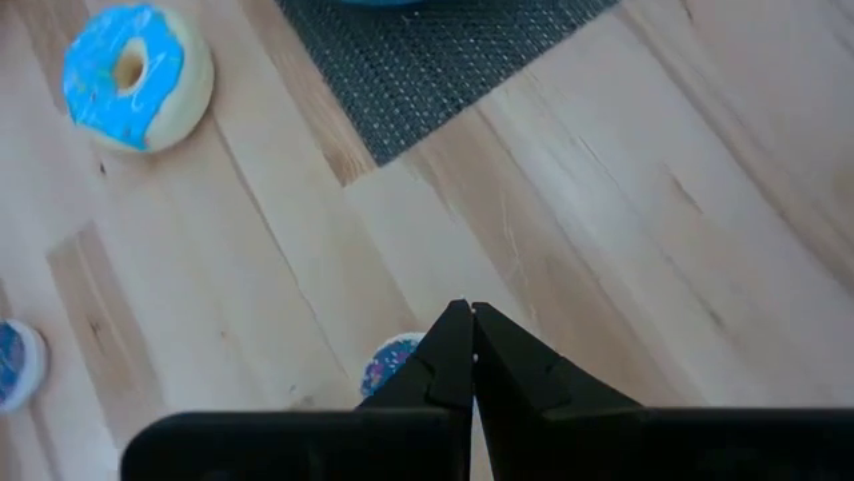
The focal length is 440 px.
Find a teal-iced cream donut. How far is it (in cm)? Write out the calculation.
Location: (138, 75)
Edge pixels: (64, 69), (211, 85)
Apparent span = sqrt((211 - 64)**2 + (85 - 69)**2) = 148 px
Actual span ~ 7.9 cm
Depth = focal length * actual span / apparent span = 440 * 7.9 / 148 = 23.5 cm
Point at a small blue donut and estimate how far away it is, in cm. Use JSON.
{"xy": [116, 112], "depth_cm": 22.1}
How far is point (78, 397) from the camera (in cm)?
23.7
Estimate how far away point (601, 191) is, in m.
0.194
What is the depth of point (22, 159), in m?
0.270
